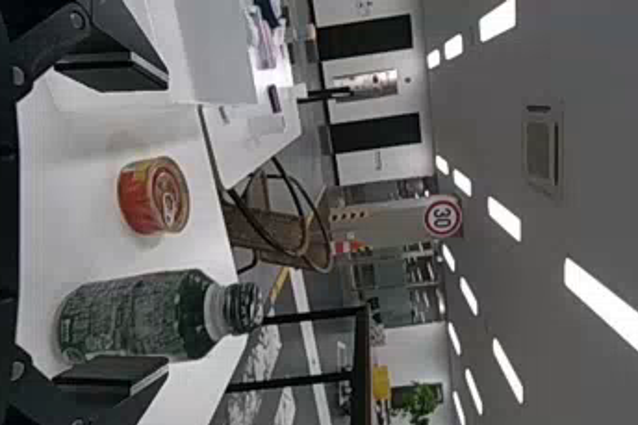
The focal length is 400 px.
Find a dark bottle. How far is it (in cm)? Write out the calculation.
Position in the image: (134, 318)
Endpoints: (58, 317), (265, 314)
Span in the image = sqrt((265 - 58)^2 + (317 - 314)^2) = 207 px
Real span ≈ 13.9 cm
Depth = focal length * real span / span in the image = 400 * 13.9 / 207 = 26.9 cm
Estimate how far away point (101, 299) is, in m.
0.276
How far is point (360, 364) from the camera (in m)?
1.292
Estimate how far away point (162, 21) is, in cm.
49.0
